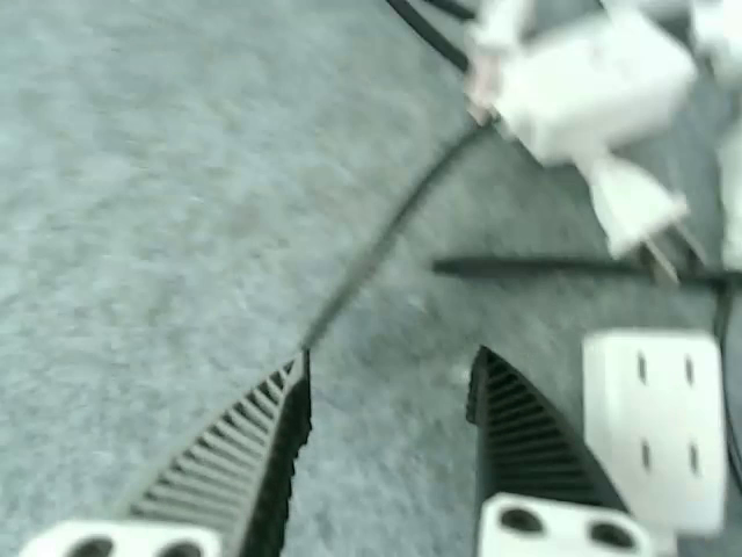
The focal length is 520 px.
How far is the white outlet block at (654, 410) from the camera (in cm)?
13.0
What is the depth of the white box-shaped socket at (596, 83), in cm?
15.0
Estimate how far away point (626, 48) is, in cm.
15.1
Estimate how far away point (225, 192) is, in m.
0.18
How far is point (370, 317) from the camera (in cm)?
16.7
